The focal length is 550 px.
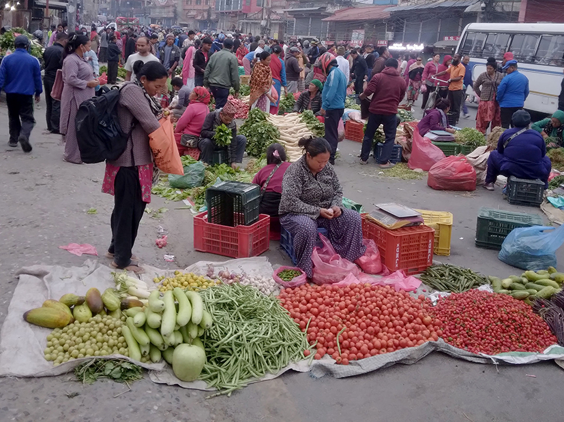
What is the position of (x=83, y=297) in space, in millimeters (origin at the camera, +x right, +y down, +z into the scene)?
(-1457, 634, 4118)

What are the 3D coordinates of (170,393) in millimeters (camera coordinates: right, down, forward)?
(-690, 1135, 3471)

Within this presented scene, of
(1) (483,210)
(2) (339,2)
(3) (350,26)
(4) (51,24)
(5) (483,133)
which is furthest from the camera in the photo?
(2) (339,2)

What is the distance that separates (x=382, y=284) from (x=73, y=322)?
2.65m

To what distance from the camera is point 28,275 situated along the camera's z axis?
14.6 ft

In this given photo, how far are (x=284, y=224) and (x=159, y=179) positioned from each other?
10.9ft

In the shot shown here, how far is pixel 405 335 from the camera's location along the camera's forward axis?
4.21 m

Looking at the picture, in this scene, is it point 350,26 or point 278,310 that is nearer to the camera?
point 278,310

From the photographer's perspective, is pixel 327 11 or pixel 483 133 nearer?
pixel 483 133

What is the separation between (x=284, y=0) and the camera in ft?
200

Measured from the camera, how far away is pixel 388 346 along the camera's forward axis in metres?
4.13

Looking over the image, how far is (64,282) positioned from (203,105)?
513cm

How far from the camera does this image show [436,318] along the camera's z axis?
445 cm

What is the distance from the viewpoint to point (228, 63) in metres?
11.3

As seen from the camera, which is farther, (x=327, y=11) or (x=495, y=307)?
(x=327, y=11)

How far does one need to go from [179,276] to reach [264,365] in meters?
1.42

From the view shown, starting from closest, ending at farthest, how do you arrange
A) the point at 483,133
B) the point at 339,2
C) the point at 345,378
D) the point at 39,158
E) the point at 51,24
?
the point at 345,378, the point at 39,158, the point at 483,133, the point at 51,24, the point at 339,2

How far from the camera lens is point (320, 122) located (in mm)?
11428

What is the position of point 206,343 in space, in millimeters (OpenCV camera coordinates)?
(-512, 908, 3812)

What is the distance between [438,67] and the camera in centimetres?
1772

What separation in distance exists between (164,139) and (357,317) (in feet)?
6.96

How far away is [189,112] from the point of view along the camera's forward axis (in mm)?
8902

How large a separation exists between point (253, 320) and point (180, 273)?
115 cm
